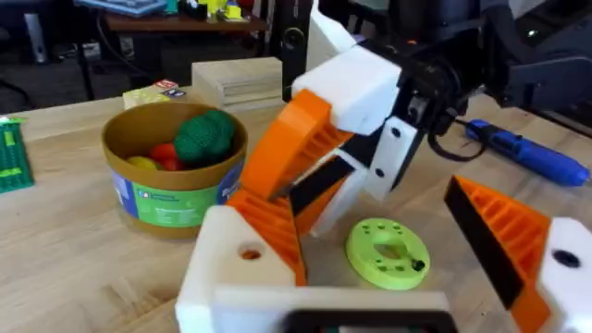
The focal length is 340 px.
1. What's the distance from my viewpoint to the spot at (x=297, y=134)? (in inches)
roughly 6.2 in
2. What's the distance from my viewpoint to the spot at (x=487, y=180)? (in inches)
roughly 21.9 in
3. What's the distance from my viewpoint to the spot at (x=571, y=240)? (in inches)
roughly 4.5 in
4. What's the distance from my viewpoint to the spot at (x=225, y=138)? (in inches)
roughly 14.5 in
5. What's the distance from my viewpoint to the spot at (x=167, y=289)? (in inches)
roughly 12.4 in
